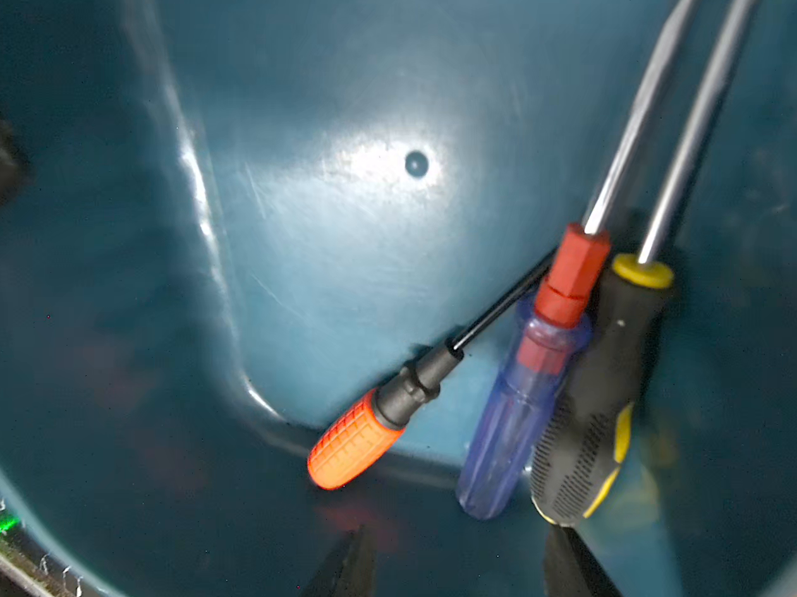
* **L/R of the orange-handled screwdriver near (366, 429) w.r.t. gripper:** left
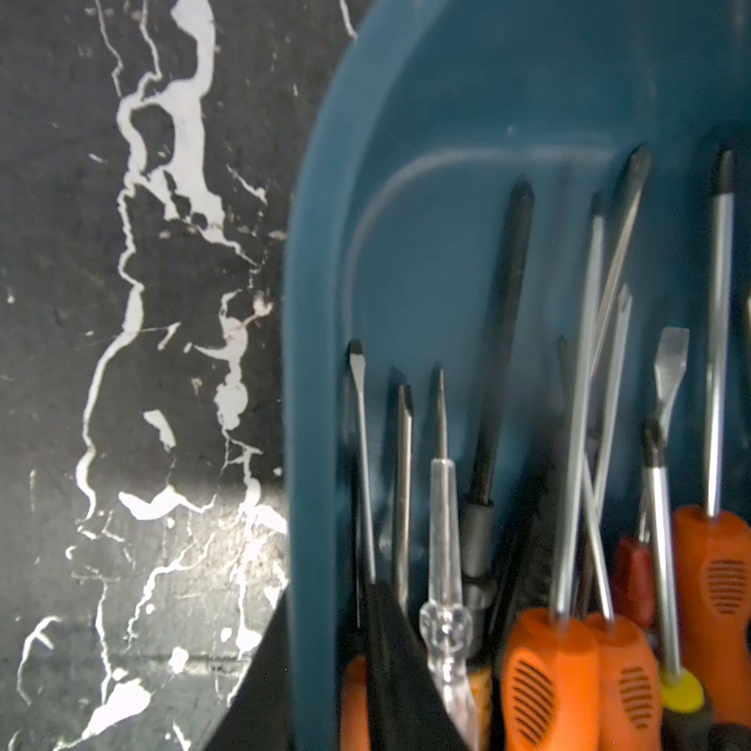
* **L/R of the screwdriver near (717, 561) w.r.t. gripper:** right
